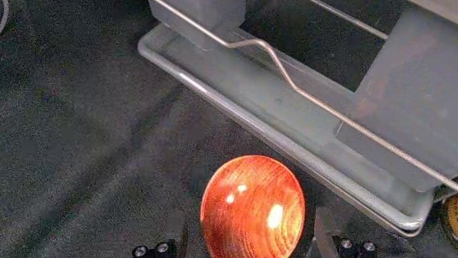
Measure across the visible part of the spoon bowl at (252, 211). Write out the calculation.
Real span ≈ 6.1 cm
Edges: (201, 228), (305, 212)
Span in pixels = √((305 − 201)² + (228 − 212)²) = 105 px
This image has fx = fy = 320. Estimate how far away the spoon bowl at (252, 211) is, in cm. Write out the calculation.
Distance = focal length × real span ÷ span in pixels = 320 × 6.1 ÷ 105 = 18.6 cm
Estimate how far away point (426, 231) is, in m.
0.200
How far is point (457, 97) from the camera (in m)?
0.116
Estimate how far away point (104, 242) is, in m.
0.204
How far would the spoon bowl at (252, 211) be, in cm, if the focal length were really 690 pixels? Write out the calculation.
Distance = focal length × real span ÷ span in pixels = 690 × 6.1 ÷ 105 = 40.1 cm
